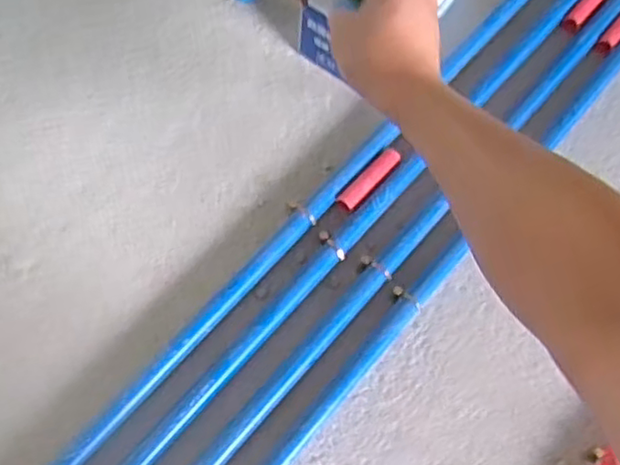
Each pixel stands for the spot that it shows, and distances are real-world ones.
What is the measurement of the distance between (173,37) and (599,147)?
463 mm

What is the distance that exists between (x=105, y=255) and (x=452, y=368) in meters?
0.335

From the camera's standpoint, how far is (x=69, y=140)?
2.168 ft

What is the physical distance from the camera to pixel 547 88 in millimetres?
712

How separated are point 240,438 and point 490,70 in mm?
458

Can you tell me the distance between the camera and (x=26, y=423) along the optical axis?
0.534m

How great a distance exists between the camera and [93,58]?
0.700m

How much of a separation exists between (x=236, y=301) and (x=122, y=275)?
109 millimetres

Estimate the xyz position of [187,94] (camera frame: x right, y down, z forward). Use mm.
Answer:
(-127, -140, 692)

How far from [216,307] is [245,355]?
0.054 metres

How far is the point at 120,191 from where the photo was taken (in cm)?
64.4

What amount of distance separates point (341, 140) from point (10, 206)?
1.072ft

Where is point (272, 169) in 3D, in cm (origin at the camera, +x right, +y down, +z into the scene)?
(-3.8, -6.1, 66.4)

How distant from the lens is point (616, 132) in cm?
71.5

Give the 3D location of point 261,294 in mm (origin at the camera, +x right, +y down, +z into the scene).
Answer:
(-45, 58, 603)

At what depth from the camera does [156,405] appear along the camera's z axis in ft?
1.790

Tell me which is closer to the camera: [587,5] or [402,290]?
[402,290]

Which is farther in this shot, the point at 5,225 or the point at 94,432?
the point at 5,225

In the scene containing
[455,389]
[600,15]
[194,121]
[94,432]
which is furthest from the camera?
[600,15]

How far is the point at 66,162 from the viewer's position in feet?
2.137

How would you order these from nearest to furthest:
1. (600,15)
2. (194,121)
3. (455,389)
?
(455,389)
(194,121)
(600,15)

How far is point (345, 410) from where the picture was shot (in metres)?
0.565

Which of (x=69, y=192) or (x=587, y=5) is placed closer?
(x=69, y=192)
